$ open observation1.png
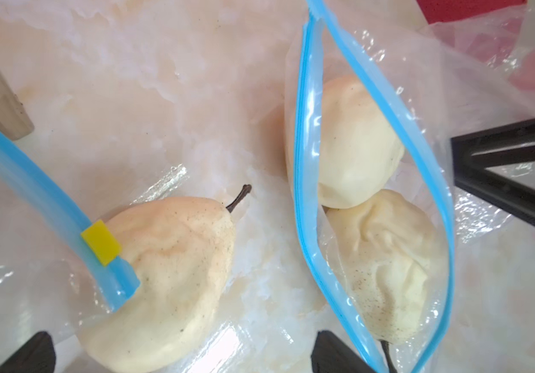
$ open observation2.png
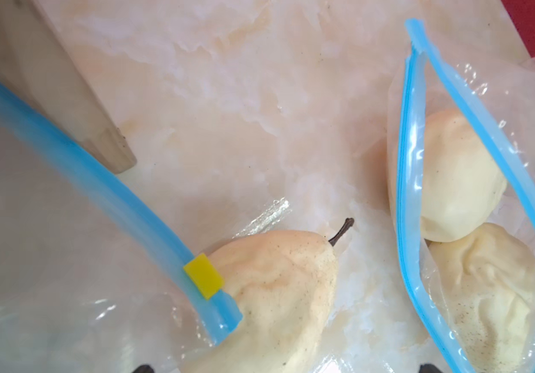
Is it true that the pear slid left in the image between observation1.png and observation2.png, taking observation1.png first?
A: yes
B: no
B: no
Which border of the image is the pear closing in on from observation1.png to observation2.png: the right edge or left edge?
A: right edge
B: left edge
A: right edge
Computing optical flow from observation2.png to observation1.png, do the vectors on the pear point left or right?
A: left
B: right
A: left
